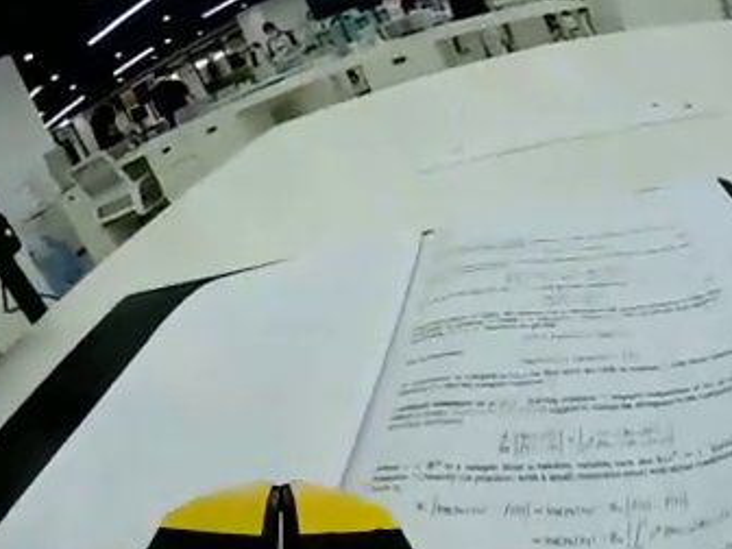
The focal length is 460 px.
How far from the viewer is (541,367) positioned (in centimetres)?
15.0

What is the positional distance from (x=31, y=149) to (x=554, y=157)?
16.497 feet

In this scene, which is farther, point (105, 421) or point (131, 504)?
point (105, 421)

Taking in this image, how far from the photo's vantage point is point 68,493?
0.562 feet

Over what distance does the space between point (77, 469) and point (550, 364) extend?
0.736 feet

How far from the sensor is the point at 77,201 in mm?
2902

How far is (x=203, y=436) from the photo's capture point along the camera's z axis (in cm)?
18.2

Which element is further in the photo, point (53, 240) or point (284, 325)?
point (53, 240)

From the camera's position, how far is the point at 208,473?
0.160 meters

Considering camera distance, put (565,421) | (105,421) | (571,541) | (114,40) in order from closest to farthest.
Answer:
(571,541) < (565,421) < (105,421) < (114,40)

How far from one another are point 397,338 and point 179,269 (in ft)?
0.919

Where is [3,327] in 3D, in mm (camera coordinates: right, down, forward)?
(-1530, 226, 1508)

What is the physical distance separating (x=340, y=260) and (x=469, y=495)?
0.186 metres

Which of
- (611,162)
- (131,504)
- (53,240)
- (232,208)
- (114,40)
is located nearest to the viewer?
(131,504)

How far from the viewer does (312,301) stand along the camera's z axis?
9.94 inches

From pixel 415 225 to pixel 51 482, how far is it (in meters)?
0.271

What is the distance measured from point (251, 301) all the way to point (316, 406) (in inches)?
4.98

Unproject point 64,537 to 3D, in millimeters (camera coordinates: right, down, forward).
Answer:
(-126, 117, 144)

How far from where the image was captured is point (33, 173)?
355.8 centimetres

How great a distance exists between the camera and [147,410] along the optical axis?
0.216m

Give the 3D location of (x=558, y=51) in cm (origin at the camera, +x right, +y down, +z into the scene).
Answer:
(36.5, -39.3, 70.9)

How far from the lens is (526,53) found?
0.789 m

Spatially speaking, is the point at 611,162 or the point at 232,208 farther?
the point at 232,208
